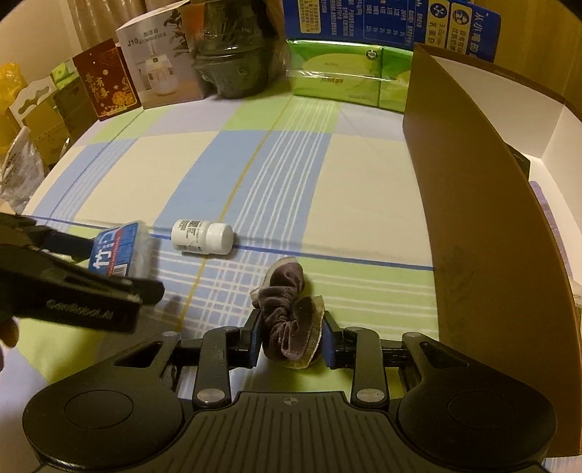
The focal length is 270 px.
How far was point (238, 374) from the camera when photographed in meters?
0.164

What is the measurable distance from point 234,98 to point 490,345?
449mm

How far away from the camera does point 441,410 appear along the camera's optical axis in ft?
0.155

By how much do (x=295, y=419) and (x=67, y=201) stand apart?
1.374 feet

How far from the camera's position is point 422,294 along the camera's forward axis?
0.607 ft

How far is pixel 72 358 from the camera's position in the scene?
0.168 metres

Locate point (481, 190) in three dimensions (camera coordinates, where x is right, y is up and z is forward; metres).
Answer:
(0.103, 0.033, 0.118)

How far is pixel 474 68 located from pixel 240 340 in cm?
35.0

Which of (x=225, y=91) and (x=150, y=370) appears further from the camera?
(x=225, y=91)

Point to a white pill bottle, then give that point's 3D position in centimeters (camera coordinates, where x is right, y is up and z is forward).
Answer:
(202, 236), at (-6.8, 1.3, 20.6)

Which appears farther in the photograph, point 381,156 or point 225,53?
point 225,53

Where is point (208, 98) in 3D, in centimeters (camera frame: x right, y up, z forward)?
(-14.1, 26.6, 40.2)

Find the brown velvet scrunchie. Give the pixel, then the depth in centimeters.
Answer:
[291,320], 12.9 centimeters

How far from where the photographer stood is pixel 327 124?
0.316 metres

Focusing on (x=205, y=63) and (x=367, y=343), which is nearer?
(x=367, y=343)

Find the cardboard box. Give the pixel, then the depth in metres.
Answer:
(473, 218), 0.129 metres

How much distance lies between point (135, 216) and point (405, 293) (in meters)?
0.267

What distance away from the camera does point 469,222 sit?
5.27 inches

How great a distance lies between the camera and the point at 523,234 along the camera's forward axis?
8.0cm

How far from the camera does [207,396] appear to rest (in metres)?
0.058
